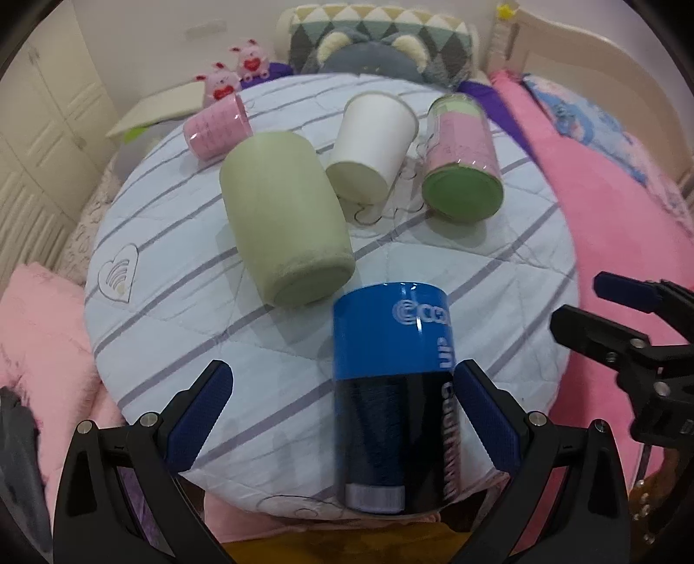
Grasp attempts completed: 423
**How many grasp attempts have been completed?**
423 grasp attempts

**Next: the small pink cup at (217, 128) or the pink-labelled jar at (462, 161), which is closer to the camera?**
The pink-labelled jar.

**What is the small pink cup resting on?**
The round striped surface

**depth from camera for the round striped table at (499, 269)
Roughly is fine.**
19 centimetres.

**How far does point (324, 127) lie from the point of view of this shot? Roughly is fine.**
27 centimetres.

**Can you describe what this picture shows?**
Several cups and cylindrical containers sit on a round, striped surface in a bedroom, with black gripper parts at the edges of the view.

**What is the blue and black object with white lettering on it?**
It is a cylindrical container, like a can or tub.

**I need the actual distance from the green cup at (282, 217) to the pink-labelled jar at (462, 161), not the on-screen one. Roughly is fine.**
13 centimetres.

